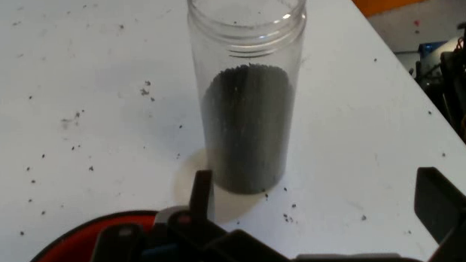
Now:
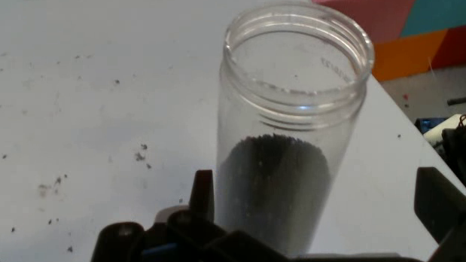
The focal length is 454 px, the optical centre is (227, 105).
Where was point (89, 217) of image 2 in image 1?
[105, 143]
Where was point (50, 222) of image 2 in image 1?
[73, 148]
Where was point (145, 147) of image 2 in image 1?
[149, 83]
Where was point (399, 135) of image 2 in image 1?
[375, 59]
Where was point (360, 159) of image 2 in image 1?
[339, 83]
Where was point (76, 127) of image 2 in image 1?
[88, 69]
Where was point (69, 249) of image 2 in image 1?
[90, 168]
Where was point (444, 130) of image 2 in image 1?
[442, 53]
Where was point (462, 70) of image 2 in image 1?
out of view
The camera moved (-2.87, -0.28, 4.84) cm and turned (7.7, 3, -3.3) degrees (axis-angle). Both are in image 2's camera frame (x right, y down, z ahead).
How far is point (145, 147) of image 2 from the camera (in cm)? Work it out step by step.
Match in image 1: (149, 83)
Lens distortion: small
With the camera's turn undone = (149, 83) rotated by (-7.7, -3, 3.3) degrees = (124, 139)
Shift in x = 124 - 145 = -21 px
Pixels from centre = 124 - 227 = -103 px
Depth = (focal length × move right - pixels from centre × move ahead) / shift = (454 × (-2.87) - (-103) × 4.84) / (-21) = (-1302.98 - (-498.52)) / (-21) = -804.46 / (-21) = 38.3 cm
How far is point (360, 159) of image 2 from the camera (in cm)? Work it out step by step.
Match in image 1: (339, 83)
Lens distortion: small
With the camera's turn undone = (339, 83) rotated by (-7.7, -3, 3.3) degrees = (314, 150)
Shift in x = 314 - 360 = -46 px
Pixels from centre = 314 - 227 = 87 px
Depth = (focal length × move right - pixels from centre × move ahead) / shift = (454 × (-2.87) - 87 × 4.84) / (-46) = (-1302.98 - 421.08) / (-46) = -1724.06 / (-46) = 37.5 cm
